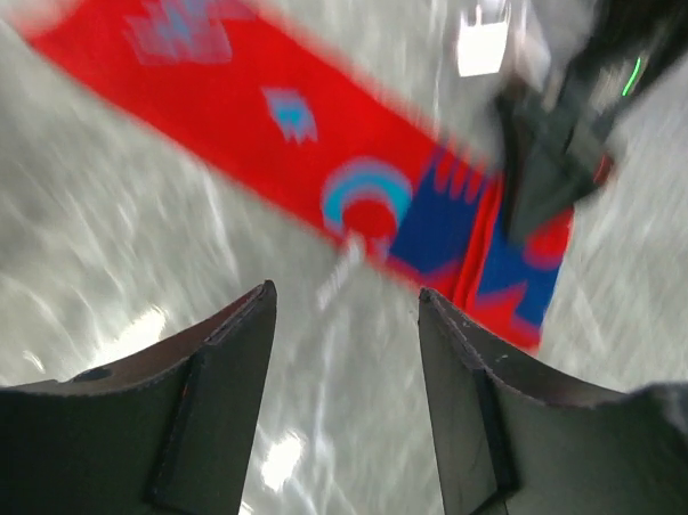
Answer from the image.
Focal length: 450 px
The forward distance from the fingertips along the tool axis to the red towel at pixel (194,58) is 0.218 meters.
The off-center distance of the red towel from the gripper centerline is 0.116 meters to the left.
